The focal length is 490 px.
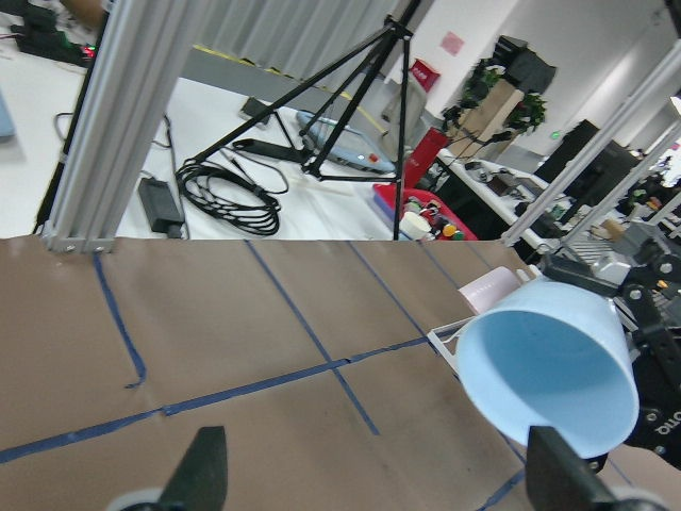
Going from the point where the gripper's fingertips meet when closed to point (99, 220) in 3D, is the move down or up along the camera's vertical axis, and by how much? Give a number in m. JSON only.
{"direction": "up", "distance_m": 0.097}

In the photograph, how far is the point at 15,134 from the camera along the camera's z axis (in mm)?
756

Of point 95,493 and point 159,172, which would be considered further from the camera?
point 159,172

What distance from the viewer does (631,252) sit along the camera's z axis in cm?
32.7

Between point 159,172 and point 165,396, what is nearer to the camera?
point 165,396

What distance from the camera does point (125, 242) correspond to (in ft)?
1.977

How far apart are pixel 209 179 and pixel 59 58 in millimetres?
416

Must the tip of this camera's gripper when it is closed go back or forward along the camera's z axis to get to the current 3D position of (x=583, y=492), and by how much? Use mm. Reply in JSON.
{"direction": "back", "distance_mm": 49}

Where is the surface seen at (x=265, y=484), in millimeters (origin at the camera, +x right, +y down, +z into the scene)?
(-75, 218, 474)

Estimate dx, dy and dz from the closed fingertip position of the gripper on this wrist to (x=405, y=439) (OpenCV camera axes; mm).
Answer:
(68, 174, 469)

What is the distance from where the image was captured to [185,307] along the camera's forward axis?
58.3 cm

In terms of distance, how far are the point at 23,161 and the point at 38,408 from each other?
464mm

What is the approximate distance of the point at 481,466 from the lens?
0.669 m

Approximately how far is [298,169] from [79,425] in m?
0.898

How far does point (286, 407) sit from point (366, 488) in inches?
4.85

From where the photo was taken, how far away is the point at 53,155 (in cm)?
76.8

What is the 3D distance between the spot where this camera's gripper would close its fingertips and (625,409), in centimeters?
17.7

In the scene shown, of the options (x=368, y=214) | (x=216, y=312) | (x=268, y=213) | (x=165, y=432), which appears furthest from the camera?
(x=368, y=214)

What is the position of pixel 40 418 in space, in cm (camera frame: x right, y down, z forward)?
(-24.9, 13.3, 40.5)

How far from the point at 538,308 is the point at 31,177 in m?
0.717

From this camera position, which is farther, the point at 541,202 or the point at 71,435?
the point at 541,202

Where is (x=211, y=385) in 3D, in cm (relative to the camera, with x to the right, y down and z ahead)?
(-14.0, 13.6, 52.3)

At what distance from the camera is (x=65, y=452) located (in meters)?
0.397

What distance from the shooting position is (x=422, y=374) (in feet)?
2.465

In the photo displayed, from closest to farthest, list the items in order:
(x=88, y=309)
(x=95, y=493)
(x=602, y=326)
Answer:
(x=602, y=326)
(x=95, y=493)
(x=88, y=309)

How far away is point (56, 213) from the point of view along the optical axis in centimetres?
50.9

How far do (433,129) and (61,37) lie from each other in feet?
3.037
